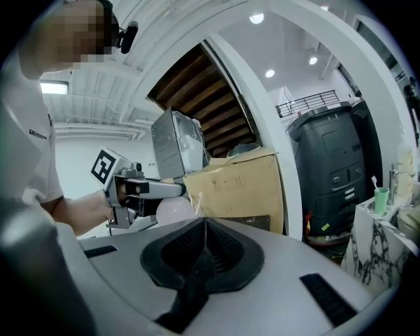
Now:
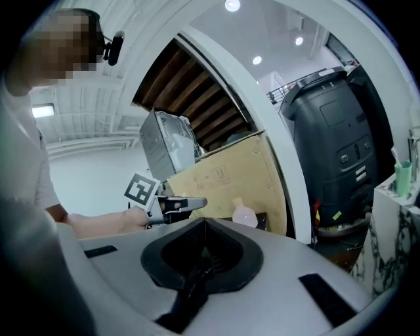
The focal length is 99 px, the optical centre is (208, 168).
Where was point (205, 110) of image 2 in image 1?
[216, 116]
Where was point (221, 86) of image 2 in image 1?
[234, 95]
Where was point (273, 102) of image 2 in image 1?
[280, 116]
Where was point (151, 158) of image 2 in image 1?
[161, 154]
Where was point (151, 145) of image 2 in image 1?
[163, 142]
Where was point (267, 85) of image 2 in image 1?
[275, 98]
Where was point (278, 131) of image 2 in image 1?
[285, 151]
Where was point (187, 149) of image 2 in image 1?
[197, 151]
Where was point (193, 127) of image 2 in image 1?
[202, 131]
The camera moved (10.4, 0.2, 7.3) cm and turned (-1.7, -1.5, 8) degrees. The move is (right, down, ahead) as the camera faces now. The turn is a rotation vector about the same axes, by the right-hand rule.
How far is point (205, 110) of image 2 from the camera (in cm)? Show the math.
Same point in image 1: (216, 116)
Lens distortion: too large to triangulate
Estimated depth ≈ 180.2 cm
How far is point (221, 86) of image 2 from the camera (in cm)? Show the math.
Same point in image 1: (234, 95)
Lens distortion: too large to triangulate
Estimated depth ≈ 129.5 cm
